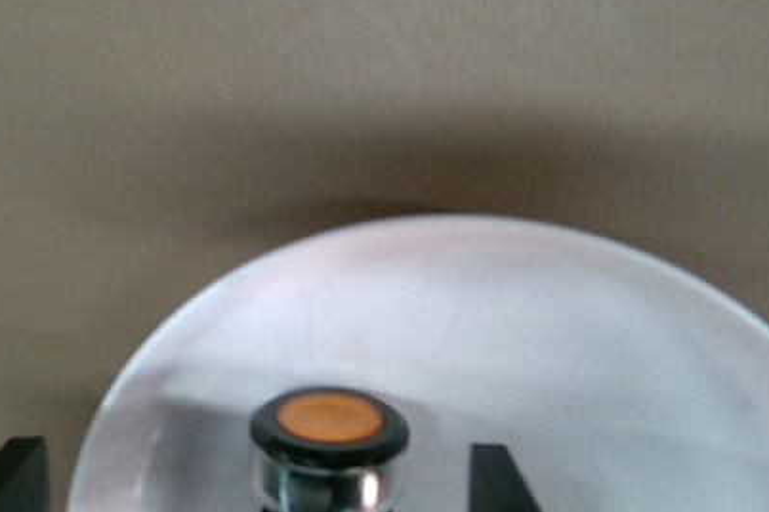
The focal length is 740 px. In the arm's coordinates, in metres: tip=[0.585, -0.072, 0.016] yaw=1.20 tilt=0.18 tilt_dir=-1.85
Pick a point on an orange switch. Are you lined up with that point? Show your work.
Orange switch: pixel (327, 499)
Spot straight below the gripper: (265, 463)
Offset right in the image ~ 0.016 m
Offset up in the image ~ 0.001 m
Image right, in the arm's axes = (cos(yaw), sin(yaw)) = (cos(1.20), sin(1.20)) = (0.362, 0.932)
Image up, in the arm's axes = (-sin(yaw), cos(yaw)) = (-0.932, 0.362)
Move = offset right * image right + offset up * image up = 0.016 * (0.362, 0.932) + 0.001 * (-0.932, 0.362) = (0.005, 0.015) m
Goal = tip + move = (0.585, -0.072) + (0.005, 0.015) = (0.590, -0.057) m
Length of the move = sqrt(0.005**2 + 0.015**2) = 0.016 m
Lined up (within 0.02 m)? 0.016 < 0.02, so yes
